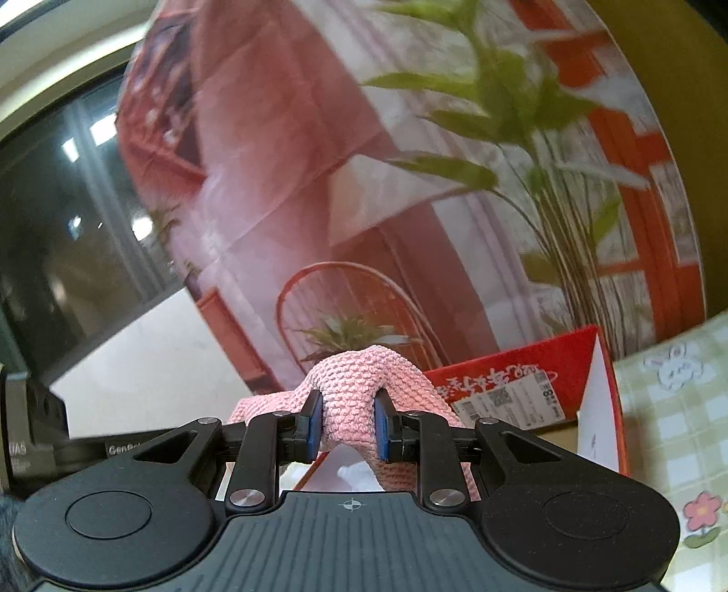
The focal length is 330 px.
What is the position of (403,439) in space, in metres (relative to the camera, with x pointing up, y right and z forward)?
(-0.033, 0.015, 0.089)

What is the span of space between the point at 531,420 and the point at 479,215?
1.014ft

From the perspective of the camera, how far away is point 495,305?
540 mm

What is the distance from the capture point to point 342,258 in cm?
66.9

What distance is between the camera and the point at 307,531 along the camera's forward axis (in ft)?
0.16

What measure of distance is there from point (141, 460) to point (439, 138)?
0.53m

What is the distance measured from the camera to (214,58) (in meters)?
0.56

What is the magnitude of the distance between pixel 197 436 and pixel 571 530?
0.09 m

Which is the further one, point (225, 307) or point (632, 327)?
point (225, 307)

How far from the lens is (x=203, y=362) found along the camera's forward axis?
3.997 feet

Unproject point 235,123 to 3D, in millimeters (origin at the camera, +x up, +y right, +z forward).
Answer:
(432, -245, 633)

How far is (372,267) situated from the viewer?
641mm

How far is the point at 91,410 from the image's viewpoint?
3.242 ft

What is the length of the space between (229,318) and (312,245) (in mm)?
459

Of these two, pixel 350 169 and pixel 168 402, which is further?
pixel 168 402

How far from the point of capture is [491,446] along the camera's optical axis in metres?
0.07

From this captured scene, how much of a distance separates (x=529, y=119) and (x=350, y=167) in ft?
1.04

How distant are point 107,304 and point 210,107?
99.3 cm

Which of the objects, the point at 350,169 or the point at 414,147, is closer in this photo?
the point at 414,147

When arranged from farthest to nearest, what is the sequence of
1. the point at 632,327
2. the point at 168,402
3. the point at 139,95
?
1. the point at 168,402
2. the point at 139,95
3. the point at 632,327

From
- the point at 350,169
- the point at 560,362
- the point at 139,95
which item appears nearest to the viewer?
the point at 560,362

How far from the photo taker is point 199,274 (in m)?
0.99

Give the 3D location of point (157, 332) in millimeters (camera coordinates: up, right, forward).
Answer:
(-51, -723, 1157)
